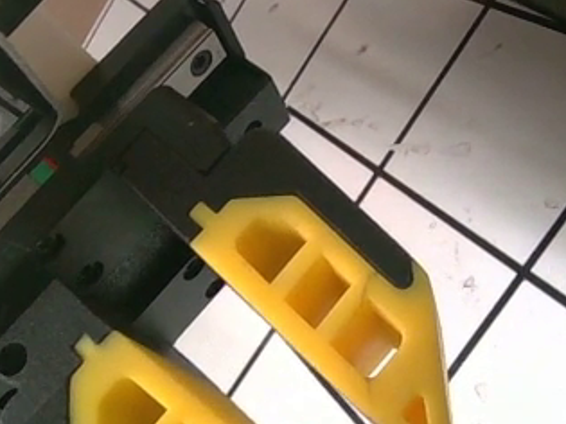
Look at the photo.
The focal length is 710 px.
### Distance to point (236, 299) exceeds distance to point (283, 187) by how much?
28.8 cm.

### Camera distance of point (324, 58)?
42.8 cm.

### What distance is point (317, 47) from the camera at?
43.7 cm.

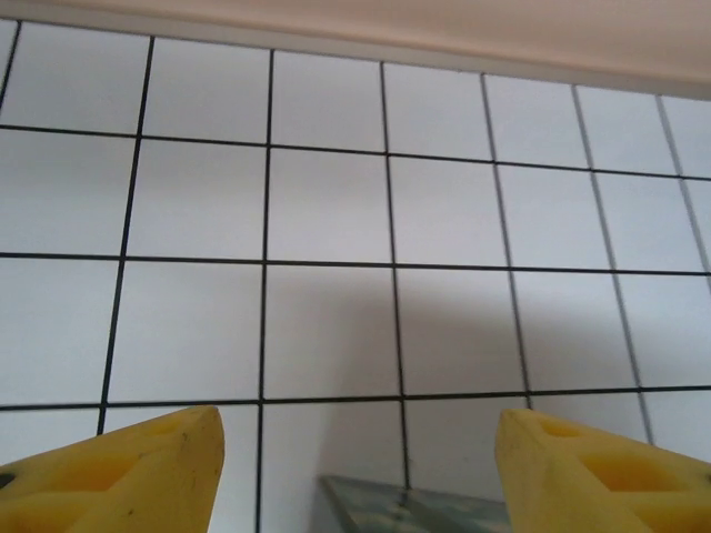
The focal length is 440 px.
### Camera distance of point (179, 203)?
33.0 cm.

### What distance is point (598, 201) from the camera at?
40.2 cm.

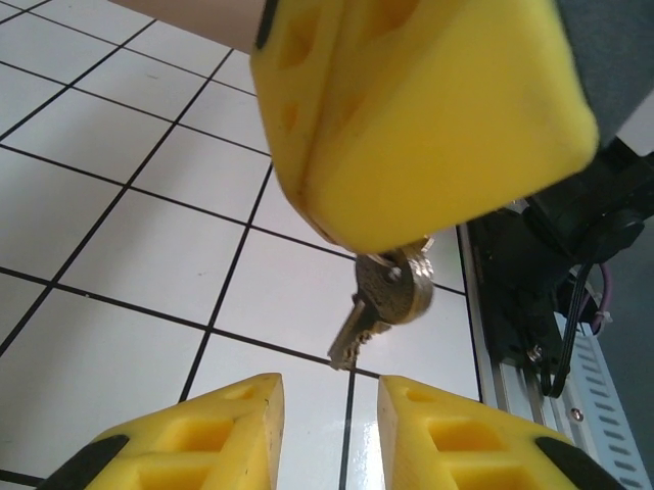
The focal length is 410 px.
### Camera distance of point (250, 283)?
29.5 cm.

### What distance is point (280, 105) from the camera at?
6.3 cm.

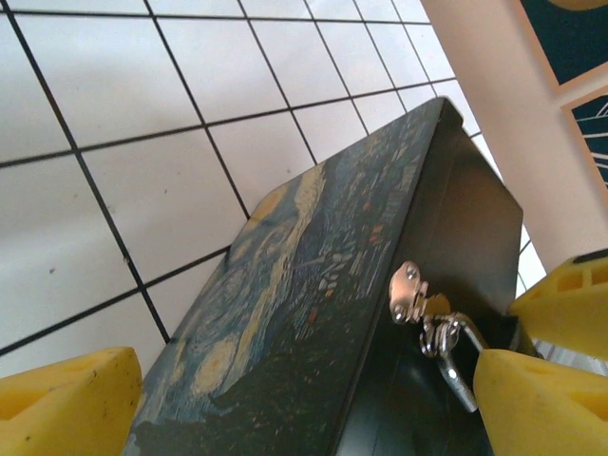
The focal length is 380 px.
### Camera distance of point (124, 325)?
23.6 cm.

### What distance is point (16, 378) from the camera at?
7.3 cm.

